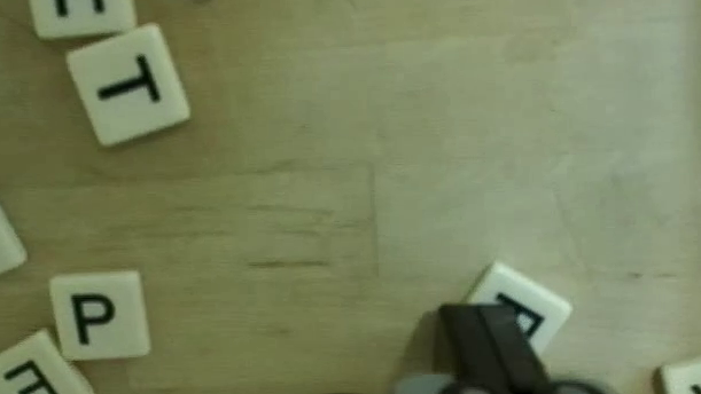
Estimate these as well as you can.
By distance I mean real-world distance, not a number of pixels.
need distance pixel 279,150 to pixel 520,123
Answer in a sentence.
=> The actual distance between pixel 279,150 and pixel 520,123 is close to 0.047 m.
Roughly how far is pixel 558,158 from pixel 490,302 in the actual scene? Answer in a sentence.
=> In the real scene, pixel 558,158 and pixel 490,302 are separated by 0.032 m, point to point.
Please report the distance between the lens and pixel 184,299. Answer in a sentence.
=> The camera is separated from pixel 184,299 by 0.175 m.
